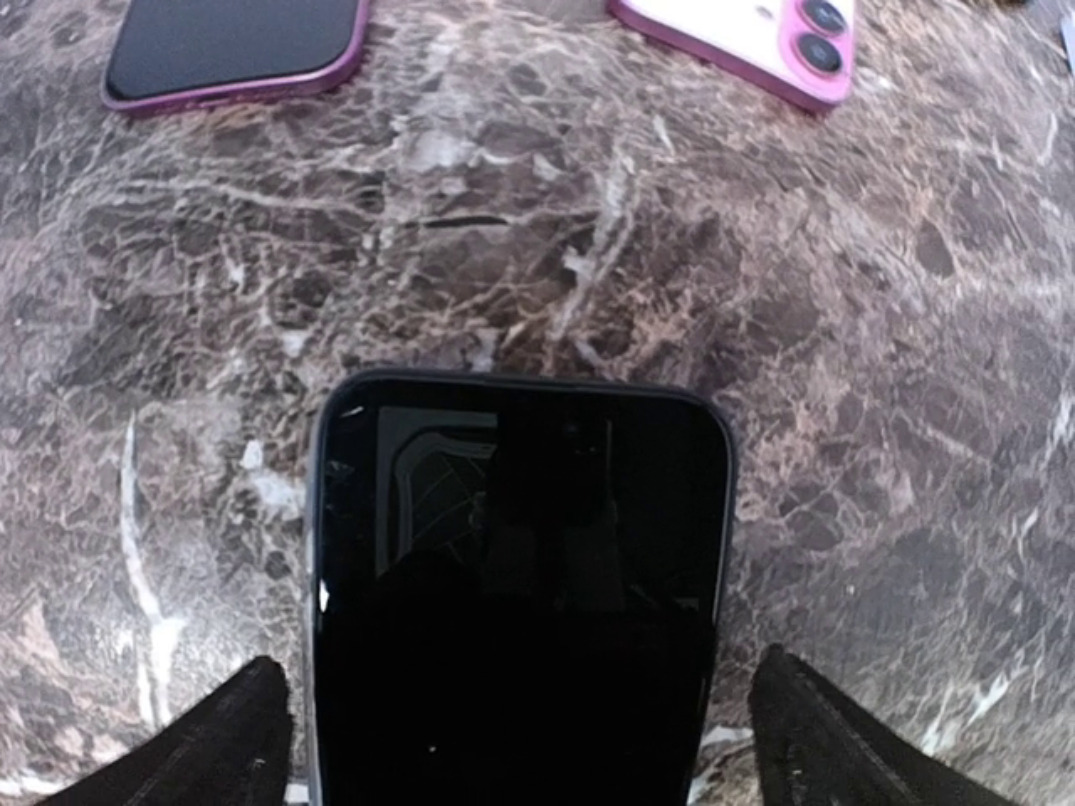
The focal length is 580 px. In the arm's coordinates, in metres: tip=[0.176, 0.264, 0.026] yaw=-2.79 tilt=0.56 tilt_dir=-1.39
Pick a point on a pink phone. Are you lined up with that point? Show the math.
Pink phone: at (185, 54)
Spot straight below the gripper: (524, 696)
Gap right in the image ≈ -0.081 m
Gap up in the image ≈ 0.138 m
Image right, in the arm's axes = (cos(yaw), sin(yaw)) = (cos(-2.79), sin(-2.79)) = (-0.939, -0.344)
Image up, in the arm's axes = (-sin(yaw), cos(yaw)) = (0.344, -0.939)
Move = gap right × image right + gap up × image up = -0.081 × (-0.939, -0.344) + 0.138 × (0.344, -0.939) = (0.124, -0.102) m
Target = tip + move = (0.176, 0.264) + (0.124, -0.102) = (0.300, 0.162) m
Distance to move = √(0.124² + (-0.102)²) = 0.161 m
Lined up (within 0.02 m)? 0.161 ≥ 0.02, so no
